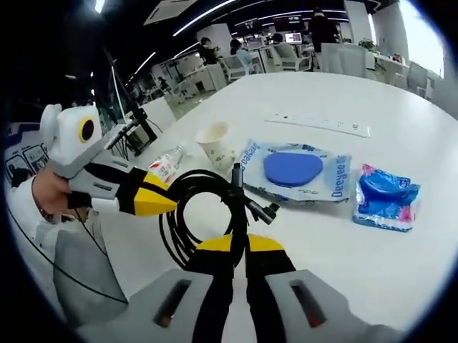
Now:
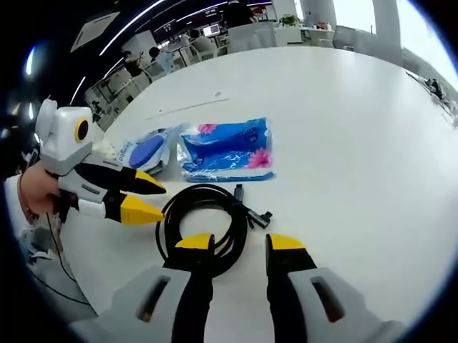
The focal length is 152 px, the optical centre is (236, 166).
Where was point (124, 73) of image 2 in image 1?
[195, 59]
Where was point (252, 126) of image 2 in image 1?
[411, 190]
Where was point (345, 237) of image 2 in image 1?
out of view
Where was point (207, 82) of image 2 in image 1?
[332, 104]
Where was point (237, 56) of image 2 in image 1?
[345, 81]
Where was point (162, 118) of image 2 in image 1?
[293, 129]
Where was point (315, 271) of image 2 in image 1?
on the gripper
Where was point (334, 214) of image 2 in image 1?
out of view
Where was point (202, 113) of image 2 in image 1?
[349, 144]
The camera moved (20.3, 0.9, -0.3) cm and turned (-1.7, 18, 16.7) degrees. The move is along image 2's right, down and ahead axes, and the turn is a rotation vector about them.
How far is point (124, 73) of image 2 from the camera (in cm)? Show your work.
In image 1: (195, 59)
Lens distortion: too large to triangulate
Depth ≈ 313.0 cm
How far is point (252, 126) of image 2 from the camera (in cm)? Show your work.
In image 1: (411, 190)
Lens distortion: too large to triangulate
Depth ≈ 18.4 cm
